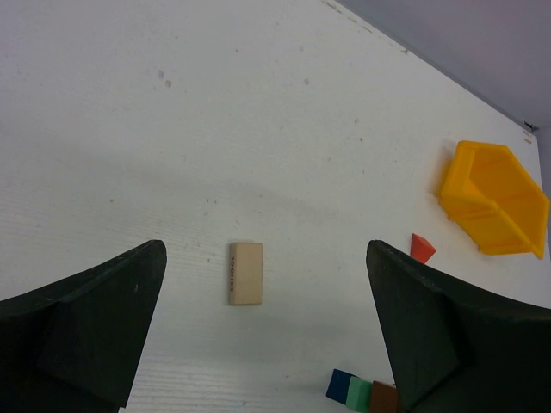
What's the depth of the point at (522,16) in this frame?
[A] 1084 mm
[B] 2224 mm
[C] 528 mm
C
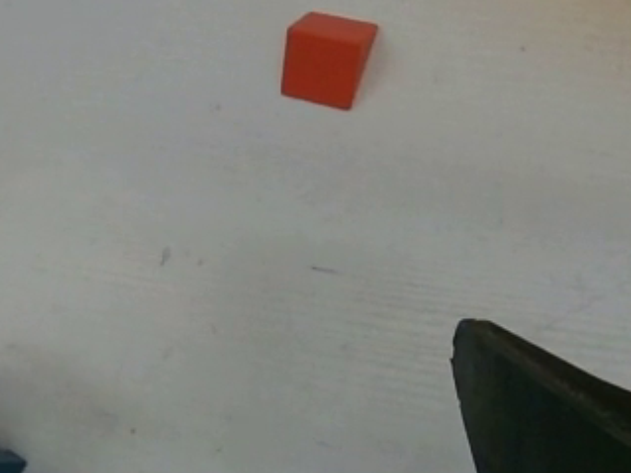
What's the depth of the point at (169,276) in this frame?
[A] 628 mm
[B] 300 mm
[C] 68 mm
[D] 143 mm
B
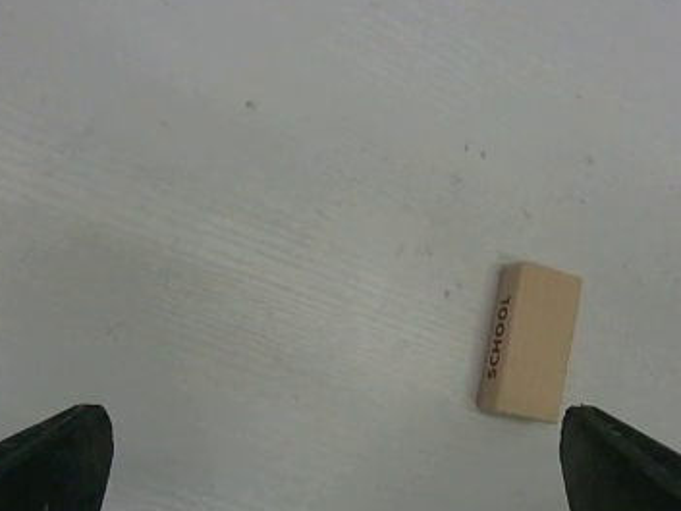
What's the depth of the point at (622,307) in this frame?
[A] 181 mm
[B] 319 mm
B
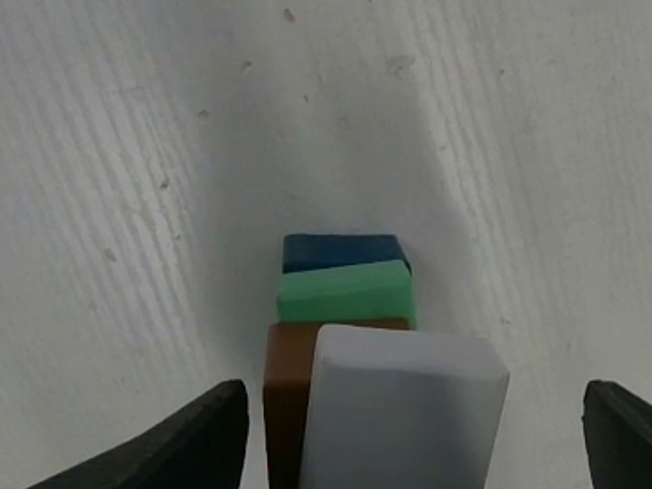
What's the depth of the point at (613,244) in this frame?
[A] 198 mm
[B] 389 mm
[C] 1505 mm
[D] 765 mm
A
